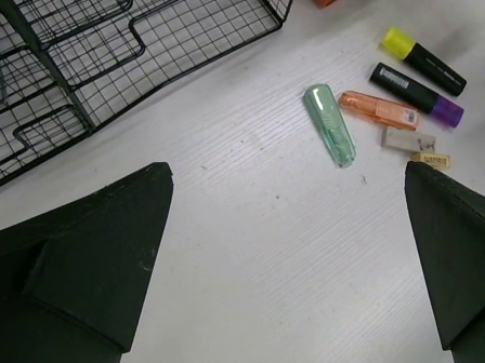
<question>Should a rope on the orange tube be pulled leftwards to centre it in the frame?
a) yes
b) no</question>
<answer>a) yes</answer>
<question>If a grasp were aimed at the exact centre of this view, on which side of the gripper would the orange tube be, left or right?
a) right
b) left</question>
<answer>a) right</answer>
